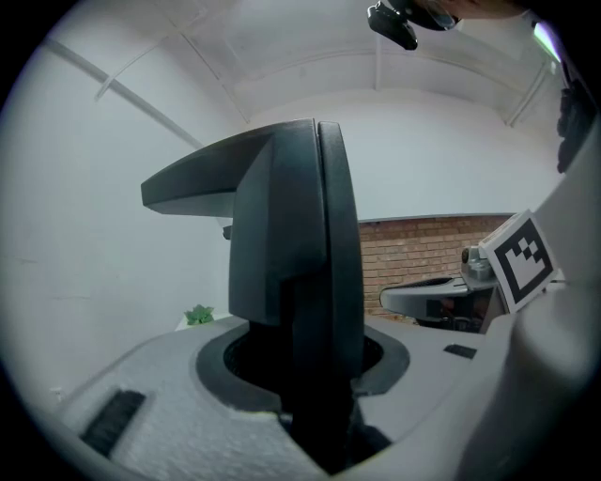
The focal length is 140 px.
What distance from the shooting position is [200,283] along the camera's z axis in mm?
1015

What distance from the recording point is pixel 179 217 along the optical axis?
2.923 ft

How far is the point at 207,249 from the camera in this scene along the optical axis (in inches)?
44.46

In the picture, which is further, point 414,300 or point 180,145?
point 180,145

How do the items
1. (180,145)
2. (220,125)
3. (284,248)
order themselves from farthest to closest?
(220,125) > (180,145) > (284,248)

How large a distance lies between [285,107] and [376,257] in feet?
6.855

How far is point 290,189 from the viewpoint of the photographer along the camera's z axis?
0.074m

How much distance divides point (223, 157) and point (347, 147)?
1.360 m

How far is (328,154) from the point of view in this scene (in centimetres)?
7.8

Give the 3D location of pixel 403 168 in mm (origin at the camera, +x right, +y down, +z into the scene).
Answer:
(842, -564, 935)

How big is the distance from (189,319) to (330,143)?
3.349 feet

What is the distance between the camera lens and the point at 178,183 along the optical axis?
0.103 m

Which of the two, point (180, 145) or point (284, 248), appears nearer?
point (284, 248)

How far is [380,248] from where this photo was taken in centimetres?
103.3

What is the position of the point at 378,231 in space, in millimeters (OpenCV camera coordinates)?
(639, -50, 1058)

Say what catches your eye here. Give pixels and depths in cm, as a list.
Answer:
- black telephone (300, 243): 6.8 cm

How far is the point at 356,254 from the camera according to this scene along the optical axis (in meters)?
0.065

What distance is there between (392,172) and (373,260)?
0.730m
